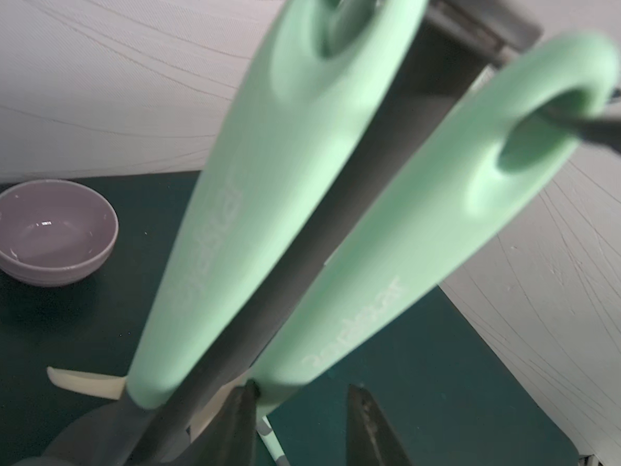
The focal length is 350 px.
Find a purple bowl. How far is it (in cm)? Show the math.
Location: (48, 221)
Edge pixels: (50, 179), (50, 286)
Apparent size = 286 - 179 = 107 px
Physical size: about 11.6 cm
Depth = focal length * physical size / apparent size = 350 * 11.6 / 107 = 37.9 cm
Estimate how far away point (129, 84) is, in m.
0.445
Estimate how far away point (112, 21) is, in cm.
38.2
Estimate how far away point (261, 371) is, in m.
0.094
